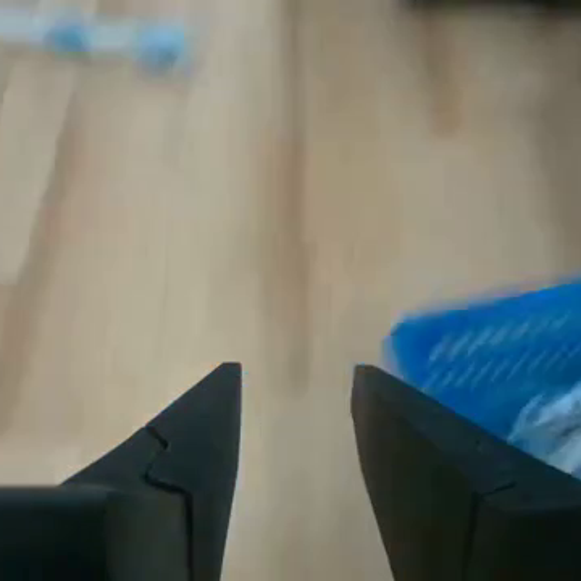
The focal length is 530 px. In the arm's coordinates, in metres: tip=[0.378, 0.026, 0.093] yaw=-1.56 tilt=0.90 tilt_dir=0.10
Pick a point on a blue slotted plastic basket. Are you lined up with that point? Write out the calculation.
Blue slotted plastic basket: at (484, 354)
Going straight down, the gripper lands at: (316, 481)
Gap right in the picture ≈ 0.058 m
Gap up in the picture ≈ 0.031 m
Picture right, in the arm's axes = (cos(yaw), sin(yaw)) = (cos(-1.56), sin(-1.56)) = (0.011, -1.000)
Picture up, in the arm's axes = (-sin(yaw), cos(yaw)) = (1.000, 0.011)
Move = gap right × picture right + gap up × picture up = 0.058 × (0.011, -1.000) + 0.031 × (1.000, 0.011) = (0.032, -0.058) m
Goal = tip + move = (0.378, 0.026) + (0.032, -0.058) = (0.410, -0.032) m
Length of the move = √(0.032² + (-0.058)²) = 0.066 m
Lined up (within 0.02 m)? 0.066 ≥ 0.02, so no
